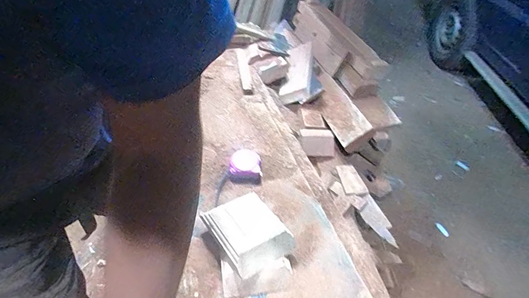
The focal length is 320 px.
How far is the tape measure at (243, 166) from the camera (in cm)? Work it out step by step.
Endpoints: (245, 149), (245, 183)
Physical span: about 7.6 cm
Span in pixels = 183 - 149 = 34 px
Depth = focal length * physical span / span in pixels = 320 * 7.6 / 34 = 71.5 cm
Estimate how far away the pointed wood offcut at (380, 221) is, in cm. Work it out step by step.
Endpoints: (363, 198), (398, 246)
Physical span: about 16.6 cm
Span in pixels = sqrt((398 - 363)^2 + (246 - 198)^2) = 59 px
Depth = focal length * physical span / span in pixels = 320 * 16.6 / 59 = 90.0 cm
